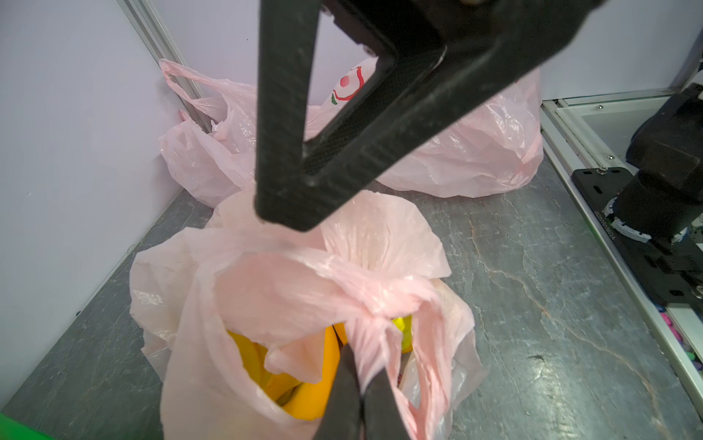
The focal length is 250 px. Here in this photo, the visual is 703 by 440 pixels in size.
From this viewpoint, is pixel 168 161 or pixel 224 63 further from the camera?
pixel 224 63

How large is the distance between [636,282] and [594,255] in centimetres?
4.2

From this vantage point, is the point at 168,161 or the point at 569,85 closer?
the point at 168,161

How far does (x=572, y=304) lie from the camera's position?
26.5 cm

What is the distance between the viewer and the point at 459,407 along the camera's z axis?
8.83 inches

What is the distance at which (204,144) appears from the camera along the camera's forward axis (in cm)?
37.9

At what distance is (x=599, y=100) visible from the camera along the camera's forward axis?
495 millimetres

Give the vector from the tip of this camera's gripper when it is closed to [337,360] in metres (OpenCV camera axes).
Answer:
(-0.013, 0.048, 0.086)

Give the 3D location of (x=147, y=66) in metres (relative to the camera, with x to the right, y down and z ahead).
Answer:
(-0.420, -0.285, 0.498)

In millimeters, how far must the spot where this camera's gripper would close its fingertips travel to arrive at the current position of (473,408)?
200

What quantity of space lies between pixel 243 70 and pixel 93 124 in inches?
11.06

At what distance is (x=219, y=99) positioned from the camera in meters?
0.529

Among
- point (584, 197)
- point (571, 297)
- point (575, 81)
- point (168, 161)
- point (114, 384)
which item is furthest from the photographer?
point (575, 81)

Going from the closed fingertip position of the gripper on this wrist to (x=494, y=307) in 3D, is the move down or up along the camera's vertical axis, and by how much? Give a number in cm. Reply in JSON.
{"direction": "down", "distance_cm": 4.4}

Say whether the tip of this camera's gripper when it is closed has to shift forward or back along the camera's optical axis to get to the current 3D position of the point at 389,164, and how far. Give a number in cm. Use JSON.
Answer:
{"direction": "back", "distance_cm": 3.5}

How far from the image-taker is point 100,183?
0.417 m

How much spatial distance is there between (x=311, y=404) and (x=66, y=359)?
462 millimetres

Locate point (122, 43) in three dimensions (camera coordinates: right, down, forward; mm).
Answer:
(-431, -302, 457)

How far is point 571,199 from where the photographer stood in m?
0.352

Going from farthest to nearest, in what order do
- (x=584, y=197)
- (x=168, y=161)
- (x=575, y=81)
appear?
(x=575, y=81), (x=168, y=161), (x=584, y=197)

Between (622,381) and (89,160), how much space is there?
73.5 centimetres

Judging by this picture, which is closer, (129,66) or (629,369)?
(629,369)

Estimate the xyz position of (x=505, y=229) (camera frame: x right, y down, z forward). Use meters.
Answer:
(0.206, 0.016, 0.337)

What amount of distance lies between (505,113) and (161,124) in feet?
2.092

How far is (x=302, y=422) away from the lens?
0.062 metres

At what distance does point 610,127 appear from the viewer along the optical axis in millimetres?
437

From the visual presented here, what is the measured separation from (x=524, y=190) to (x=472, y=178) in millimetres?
104
